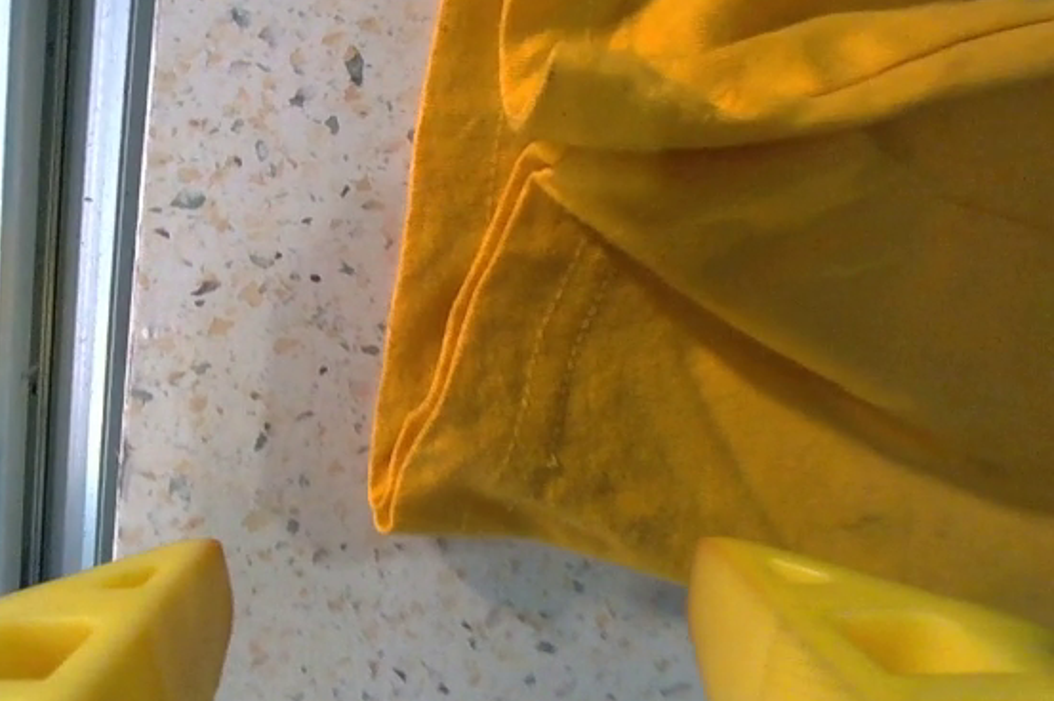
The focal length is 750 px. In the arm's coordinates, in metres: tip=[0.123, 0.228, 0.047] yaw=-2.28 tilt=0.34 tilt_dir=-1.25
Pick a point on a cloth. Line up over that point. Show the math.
Cloth: pixel (725, 277)
Where the gripper would land: (426, 489)
Error right in the picture ≈ 0.049 m
Error up in the picture ≈ 0.032 m
Picture right, in the arm's axes = (cos(yaw), sin(yaw)) = (cos(-2.28), sin(-2.28)) = (-0.651, -0.759)
Picture up, in the arm's axes = (-sin(yaw), cos(yaw)) = (0.759, -0.651)
Move = error right × picture right + error up × picture up = 0.049 × (-0.651, -0.759) + 0.032 × (0.759, -0.651) = (-0.008, -0.058) m
New position = tip + move = (0.123, 0.228) + (-0.008, -0.058) = (0.115, 0.170) m
Length of the move = √((-0.008)² + (-0.058)²) = 0.059 m
Lined up already (within 0.02 m)? 0.059 ≥ 0.02, so no
